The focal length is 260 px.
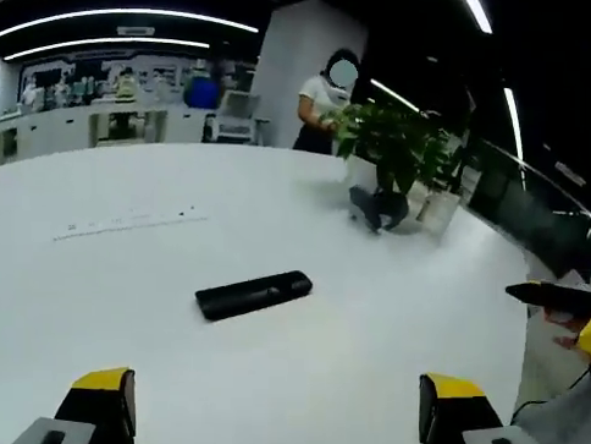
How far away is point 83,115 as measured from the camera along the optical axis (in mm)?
1479

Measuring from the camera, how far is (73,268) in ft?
0.78

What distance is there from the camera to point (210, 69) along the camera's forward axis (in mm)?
3849

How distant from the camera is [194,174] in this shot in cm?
62.0

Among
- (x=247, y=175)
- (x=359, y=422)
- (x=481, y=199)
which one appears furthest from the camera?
(x=481, y=199)

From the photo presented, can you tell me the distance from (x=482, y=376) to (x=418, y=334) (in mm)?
131

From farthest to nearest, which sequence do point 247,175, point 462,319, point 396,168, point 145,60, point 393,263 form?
1. point 145,60
2. point 247,175
3. point 396,168
4. point 393,263
5. point 462,319

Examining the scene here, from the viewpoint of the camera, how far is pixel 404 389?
22.2 cm

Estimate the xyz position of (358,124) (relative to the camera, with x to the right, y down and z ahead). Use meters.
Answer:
(0.168, -0.260, 0.639)

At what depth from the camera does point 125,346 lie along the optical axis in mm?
185

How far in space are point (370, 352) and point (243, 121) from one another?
2571 millimetres

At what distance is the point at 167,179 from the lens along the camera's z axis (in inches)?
21.82

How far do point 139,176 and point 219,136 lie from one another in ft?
6.62

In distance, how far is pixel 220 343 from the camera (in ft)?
0.75

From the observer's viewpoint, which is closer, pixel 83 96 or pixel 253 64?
pixel 83 96

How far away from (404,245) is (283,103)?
2.39 metres

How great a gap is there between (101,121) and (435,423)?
3.42 meters

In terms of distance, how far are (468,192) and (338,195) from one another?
208.43 inches

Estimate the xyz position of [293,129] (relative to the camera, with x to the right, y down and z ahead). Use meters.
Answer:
(-0.010, -0.929, 2.474)

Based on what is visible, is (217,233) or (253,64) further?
(253,64)

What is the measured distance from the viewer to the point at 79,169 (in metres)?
0.50

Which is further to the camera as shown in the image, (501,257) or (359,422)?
(501,257)

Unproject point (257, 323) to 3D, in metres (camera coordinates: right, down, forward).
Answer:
(-0.041, 0.110, 0.264)
